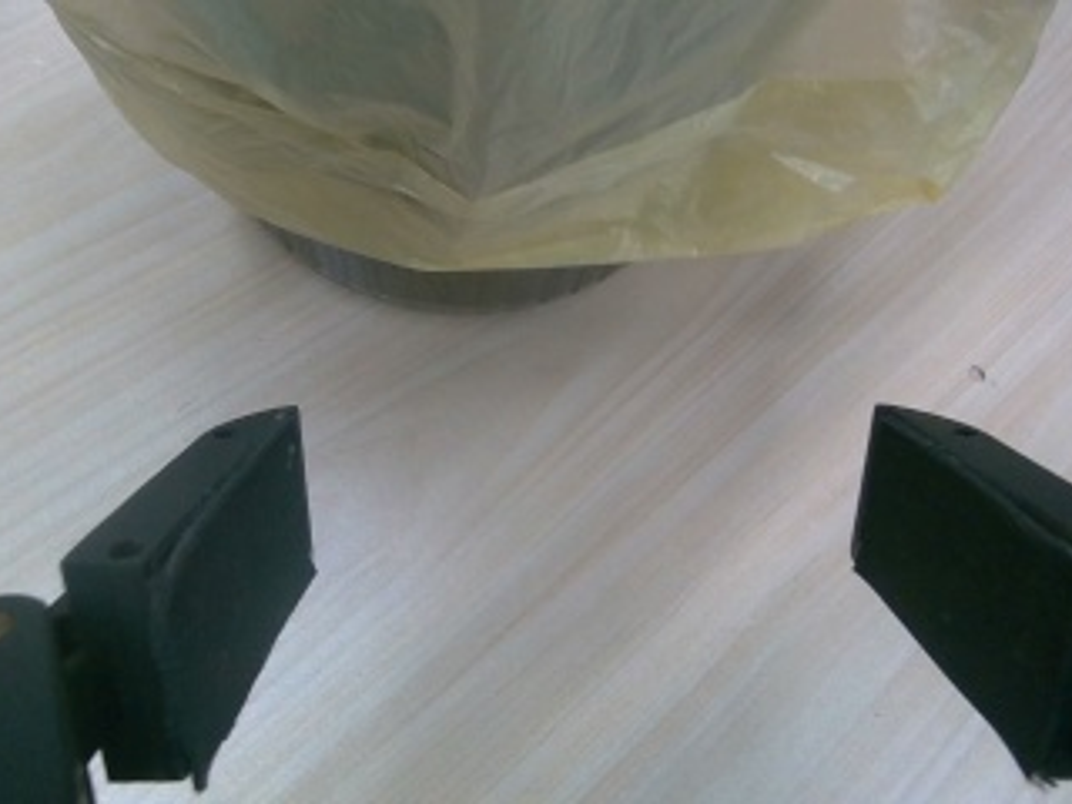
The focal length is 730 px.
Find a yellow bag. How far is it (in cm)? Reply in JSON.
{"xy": [460, 135], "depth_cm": 12.6}
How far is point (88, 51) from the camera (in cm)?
14.7
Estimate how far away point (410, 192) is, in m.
0.149
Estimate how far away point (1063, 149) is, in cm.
29.9
